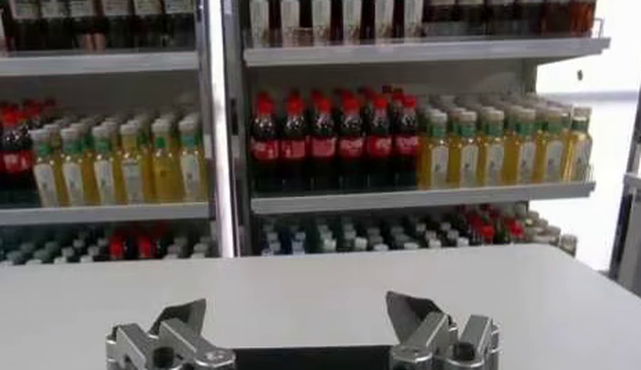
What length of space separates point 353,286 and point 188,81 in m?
1.059

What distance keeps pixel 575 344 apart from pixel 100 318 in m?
0.465

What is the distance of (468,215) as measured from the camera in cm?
137.4

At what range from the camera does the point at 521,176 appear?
3.944 ft

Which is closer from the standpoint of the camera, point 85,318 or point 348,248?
point 85,318

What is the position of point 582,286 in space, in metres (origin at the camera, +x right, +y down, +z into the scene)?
(0.296, 0.115, 0.530)

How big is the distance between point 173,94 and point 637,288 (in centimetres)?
133.4

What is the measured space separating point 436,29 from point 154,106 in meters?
0.848

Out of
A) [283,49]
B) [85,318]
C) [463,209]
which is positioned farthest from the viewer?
[463,209]

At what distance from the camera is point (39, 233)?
4.334 ft

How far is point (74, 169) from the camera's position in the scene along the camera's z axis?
3.564 feet

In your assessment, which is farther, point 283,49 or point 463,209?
point 463,209

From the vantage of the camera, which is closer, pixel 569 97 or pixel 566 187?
pixel 566 187

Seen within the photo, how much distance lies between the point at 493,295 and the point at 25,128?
1119mm

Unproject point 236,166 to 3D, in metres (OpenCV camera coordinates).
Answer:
(-0.194, -0.040, 1.022)

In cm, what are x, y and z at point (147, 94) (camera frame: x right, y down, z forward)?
(-53.8, -27.8, 137.8)

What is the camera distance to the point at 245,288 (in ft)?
1.717

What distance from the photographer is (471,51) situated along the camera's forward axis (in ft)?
3.705

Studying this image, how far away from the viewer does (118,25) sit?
3.498ft

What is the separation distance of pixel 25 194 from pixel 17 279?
67.0 cm

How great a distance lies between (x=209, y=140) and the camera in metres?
0.991

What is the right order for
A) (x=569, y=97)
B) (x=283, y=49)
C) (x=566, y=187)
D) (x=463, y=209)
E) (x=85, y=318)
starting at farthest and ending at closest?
(x=569, y=97) → (x=463, y=209) → (x=566, y=187) → (x=283, y=49) → (x=85, y=318)

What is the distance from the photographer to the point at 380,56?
1.108 m
